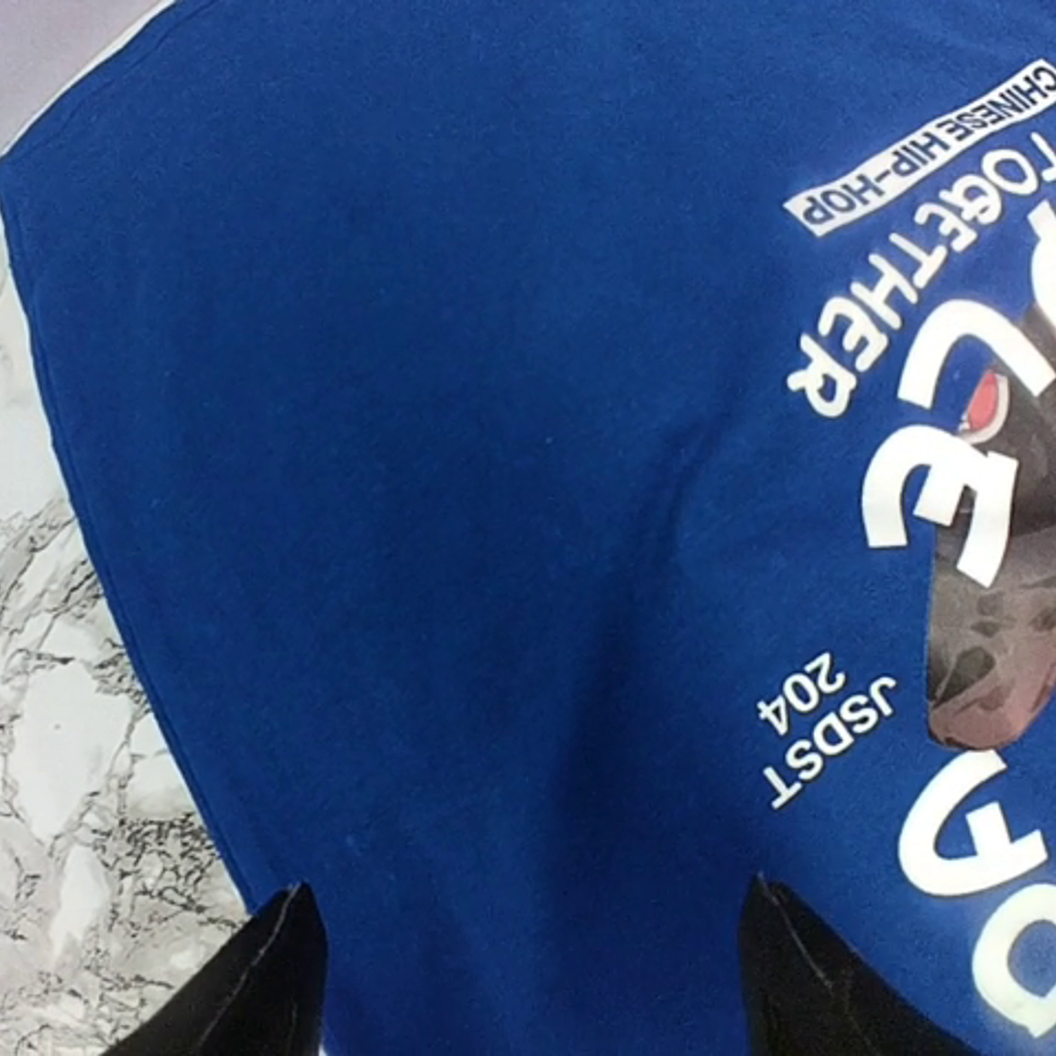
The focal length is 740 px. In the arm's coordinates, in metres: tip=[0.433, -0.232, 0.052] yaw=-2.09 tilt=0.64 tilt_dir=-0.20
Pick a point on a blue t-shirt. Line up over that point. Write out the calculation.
Blue t-shirt: pixel (634, 438)
Where the gripper would land: (579, 861)
Gap right in the picture ~ 0.013 m
Gap up in the picture ~ 0.080 m
Picture right, in the arm's axes = (cos(yaw), sin(yaw)) = (cos(-2.09), sin(-2.09)) = (-0.496, -0.868)
Picture up, in the arm's axes = (-sin(yaw), cos(yaw)) = (0.868, -0.496)
Move = gap right * picture right + gap up * picture up = 0.013 * (-0.496, -0.868) + 0.080 * (0.868, -0.496) = (0.063, -0.051) m
Target = tip + move = (0.433, -0.232) + (0.063, -0.051) = (0.496, -0.283) m
Distance to move = sqrt(0.063**2 + (-0.051)**2) = 0.081 m
Lined up already (within 0.02 m)? 0.081 >= 0.02, so no
